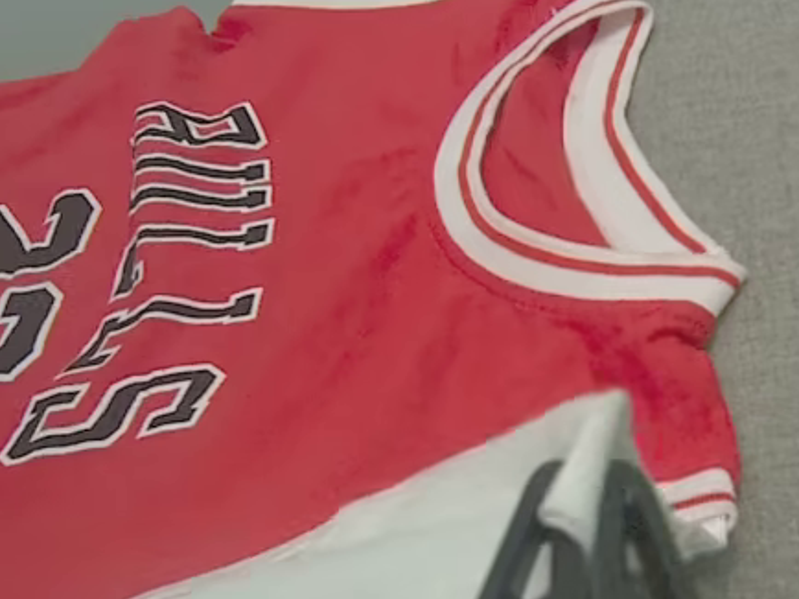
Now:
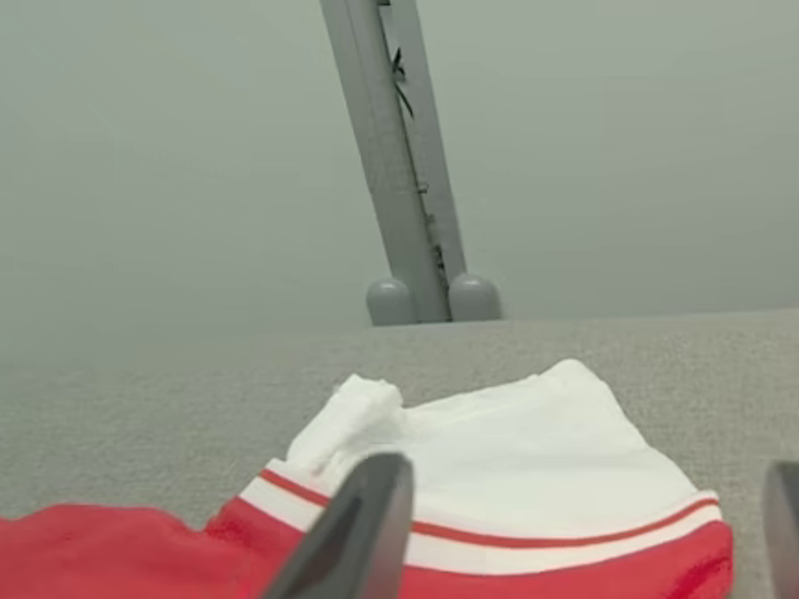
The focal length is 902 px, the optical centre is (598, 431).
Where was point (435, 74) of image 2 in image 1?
out of view
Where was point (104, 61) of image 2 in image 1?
out of view
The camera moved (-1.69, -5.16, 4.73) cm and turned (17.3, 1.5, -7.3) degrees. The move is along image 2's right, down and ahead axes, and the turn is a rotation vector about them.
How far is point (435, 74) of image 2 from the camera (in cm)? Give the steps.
Same point in image 1: out of view, so can't triangulate
Depth: about 63.0 cm
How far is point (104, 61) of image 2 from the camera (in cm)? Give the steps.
Same point in image 1: out of view, so can't triangulate
Depth: about 64.4 cm
